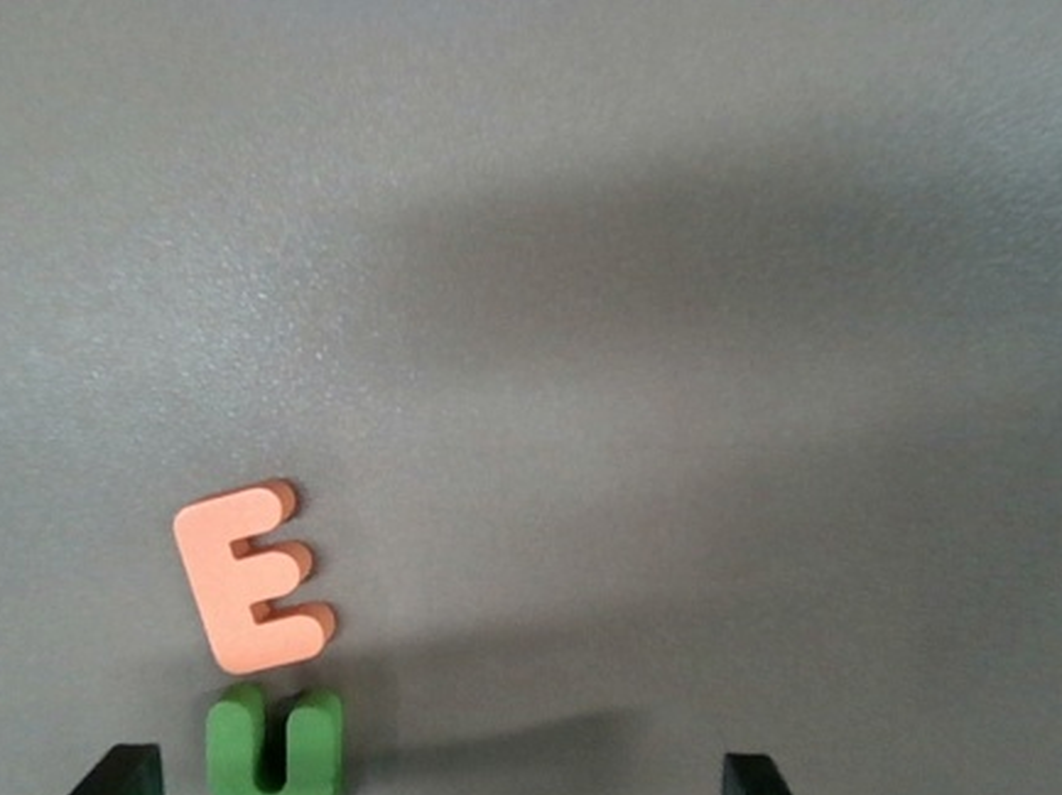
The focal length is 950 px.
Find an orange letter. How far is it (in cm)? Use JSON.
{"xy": [236, 577], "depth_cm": 16.4}
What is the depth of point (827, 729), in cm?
16.9
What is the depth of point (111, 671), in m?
0.175
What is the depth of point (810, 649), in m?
0.167
